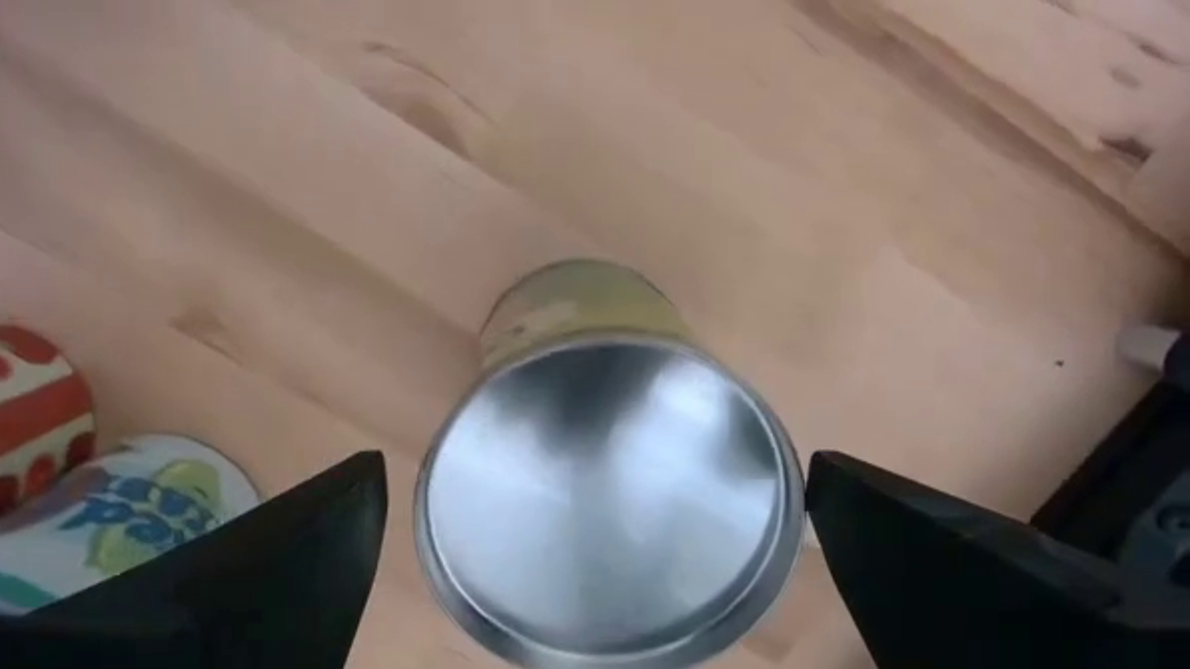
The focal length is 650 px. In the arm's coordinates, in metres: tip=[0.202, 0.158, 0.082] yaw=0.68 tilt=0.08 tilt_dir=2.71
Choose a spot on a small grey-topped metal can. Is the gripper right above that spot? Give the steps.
Small grey-topped metal can: pixel (536, 540)
Where the gripper would land: (591, 335)
Gap right in the picture ≈ -0.012 m
Gap up in the picture ≈ -0.015 m
Picture right, in the arm's axes = (cos(yaw), sin(yaw)) = (cos(0.68), sin(0.68)) = (0.778, 0.629)
Picture up, in the arm's axes = (-sin(yaw), cos(yaw)) = (-0.629, 0.778)
Move = gap right × picture right + gap up × picture up = -0.012 × (0.778, 0.629) + (-0.015) × (-0.629, 0.778) = (0.000, -0.019) m
Target = tip + move = (0.202, 0.158) + (0.000, -0.019) = (0.202, 0.139) m
Distance to move = √(0.000² + (-0.019)²) = 0.019 m
Lined up (within 0.02 m)? 0.019 < 0.02, so yes
